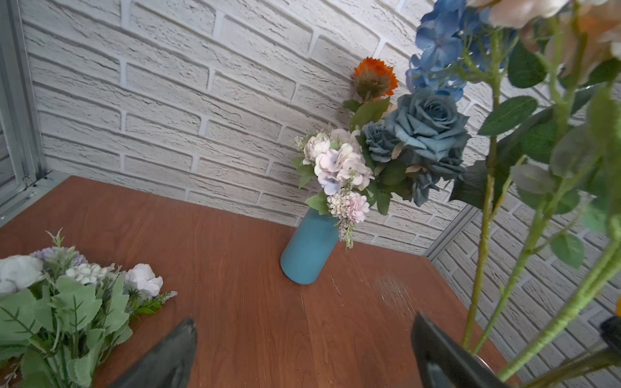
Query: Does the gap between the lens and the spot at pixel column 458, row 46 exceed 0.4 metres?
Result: No.
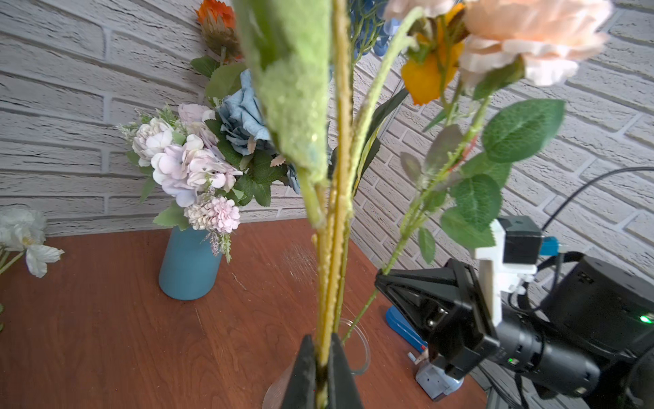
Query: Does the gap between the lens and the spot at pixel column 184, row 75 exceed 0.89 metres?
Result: No.
